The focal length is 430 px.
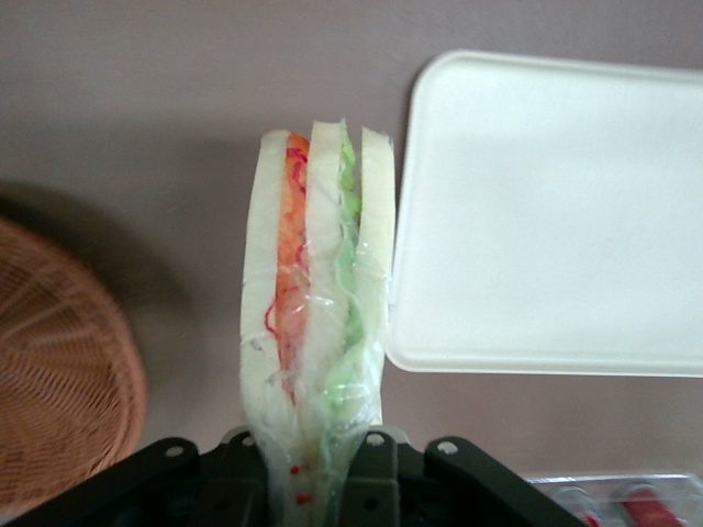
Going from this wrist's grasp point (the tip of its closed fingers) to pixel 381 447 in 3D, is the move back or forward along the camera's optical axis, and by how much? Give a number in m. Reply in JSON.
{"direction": "back", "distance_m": 0.051}

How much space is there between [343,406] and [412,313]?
0.280m

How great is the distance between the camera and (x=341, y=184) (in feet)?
0.422

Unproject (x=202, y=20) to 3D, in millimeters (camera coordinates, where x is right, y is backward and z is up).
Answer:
(-102, -285, 168)

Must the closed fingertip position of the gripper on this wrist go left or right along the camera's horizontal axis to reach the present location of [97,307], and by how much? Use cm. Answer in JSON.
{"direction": "left", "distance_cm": 17.0}

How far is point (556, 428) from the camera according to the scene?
454mm

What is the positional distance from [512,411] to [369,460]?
384mm

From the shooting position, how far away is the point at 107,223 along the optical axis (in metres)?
0.333

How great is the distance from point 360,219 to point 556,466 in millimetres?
478

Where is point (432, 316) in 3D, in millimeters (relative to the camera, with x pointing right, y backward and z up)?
(70, -385, -43)

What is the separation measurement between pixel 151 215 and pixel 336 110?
166 millimetres

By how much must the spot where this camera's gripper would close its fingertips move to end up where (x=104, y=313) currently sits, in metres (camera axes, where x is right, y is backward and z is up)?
(-0.166, -0.139, 0.021)

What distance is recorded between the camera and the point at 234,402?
0.410 metres

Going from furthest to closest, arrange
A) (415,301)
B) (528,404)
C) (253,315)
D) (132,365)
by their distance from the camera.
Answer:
1. (528,404)
2. (415,301)
3. (132,365)
4. (253,315)

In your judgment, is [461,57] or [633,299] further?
[633,299]

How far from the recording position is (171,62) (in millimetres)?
293

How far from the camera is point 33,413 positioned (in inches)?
15.08

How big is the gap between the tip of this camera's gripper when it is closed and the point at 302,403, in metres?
0.060

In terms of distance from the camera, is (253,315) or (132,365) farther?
(132,365)

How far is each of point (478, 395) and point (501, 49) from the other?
312 millimetres

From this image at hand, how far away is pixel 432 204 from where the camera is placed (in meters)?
0.345

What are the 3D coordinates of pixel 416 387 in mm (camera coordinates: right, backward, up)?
(61, -419, -116)

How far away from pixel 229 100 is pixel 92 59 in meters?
0.093

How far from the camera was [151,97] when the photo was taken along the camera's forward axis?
11.84 inches

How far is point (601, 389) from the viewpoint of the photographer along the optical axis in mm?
437

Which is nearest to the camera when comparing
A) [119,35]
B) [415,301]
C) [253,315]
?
[253,315]
